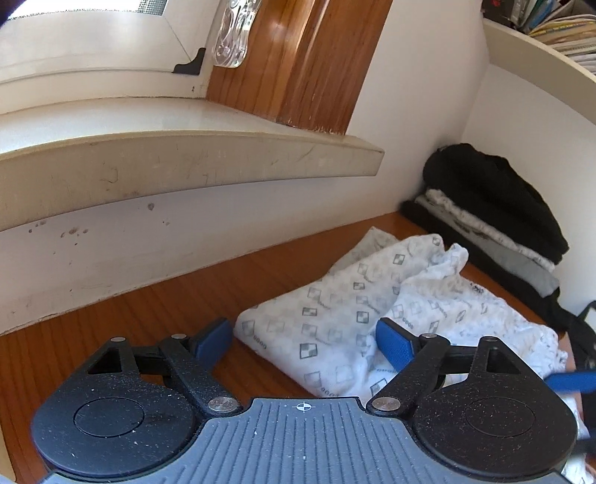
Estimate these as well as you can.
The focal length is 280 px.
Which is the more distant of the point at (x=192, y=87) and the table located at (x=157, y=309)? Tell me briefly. The point at (x=192, y=87), by depth.
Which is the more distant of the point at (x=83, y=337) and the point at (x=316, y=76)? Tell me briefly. The point at (x=316, y=76), by depth.
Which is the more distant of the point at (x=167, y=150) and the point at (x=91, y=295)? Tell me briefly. The point at (x=91, y=295), by depth.
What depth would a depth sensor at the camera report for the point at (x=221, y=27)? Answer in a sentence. The depth is 0.147 m.
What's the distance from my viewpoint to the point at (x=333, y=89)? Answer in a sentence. It's roughly 0.177 m from the lens.
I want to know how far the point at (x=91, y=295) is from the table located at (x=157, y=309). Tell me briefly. approx 0.046 m
